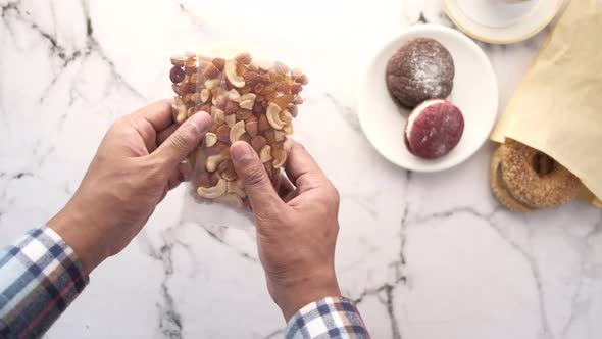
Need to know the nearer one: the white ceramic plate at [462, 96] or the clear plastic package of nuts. clear plastic package of nuts
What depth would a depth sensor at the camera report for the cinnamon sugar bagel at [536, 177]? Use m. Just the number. 1.022
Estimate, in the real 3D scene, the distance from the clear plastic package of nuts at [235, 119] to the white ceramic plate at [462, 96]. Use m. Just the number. 0.363
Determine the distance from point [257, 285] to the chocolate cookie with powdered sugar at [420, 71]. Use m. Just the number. 0.354
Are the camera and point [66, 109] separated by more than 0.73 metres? Yes
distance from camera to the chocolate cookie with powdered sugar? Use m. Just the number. 1.005
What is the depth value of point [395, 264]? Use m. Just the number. 1.054
